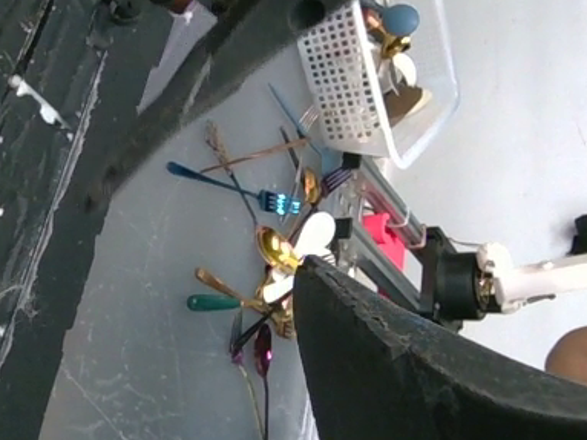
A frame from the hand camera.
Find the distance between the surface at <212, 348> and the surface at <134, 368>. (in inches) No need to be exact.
4
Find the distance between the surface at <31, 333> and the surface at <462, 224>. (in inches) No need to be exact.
77
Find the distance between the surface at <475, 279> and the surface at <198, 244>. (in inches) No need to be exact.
23
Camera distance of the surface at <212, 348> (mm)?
646
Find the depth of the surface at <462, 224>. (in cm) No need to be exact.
227
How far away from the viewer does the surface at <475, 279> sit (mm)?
1099
